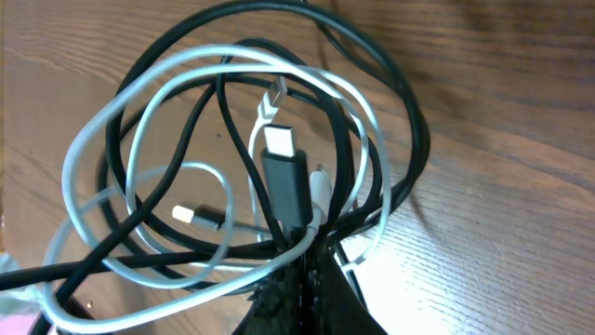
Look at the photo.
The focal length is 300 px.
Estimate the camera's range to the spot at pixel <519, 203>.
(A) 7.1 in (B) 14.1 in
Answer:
A
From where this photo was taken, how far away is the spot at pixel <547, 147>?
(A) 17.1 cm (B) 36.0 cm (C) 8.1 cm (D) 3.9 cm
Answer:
A
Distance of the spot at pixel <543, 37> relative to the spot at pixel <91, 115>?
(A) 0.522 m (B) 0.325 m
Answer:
A
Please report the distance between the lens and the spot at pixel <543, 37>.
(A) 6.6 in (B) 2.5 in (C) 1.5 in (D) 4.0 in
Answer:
A
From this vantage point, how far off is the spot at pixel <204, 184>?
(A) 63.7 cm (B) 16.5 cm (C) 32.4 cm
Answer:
C
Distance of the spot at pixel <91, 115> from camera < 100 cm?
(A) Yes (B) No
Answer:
A
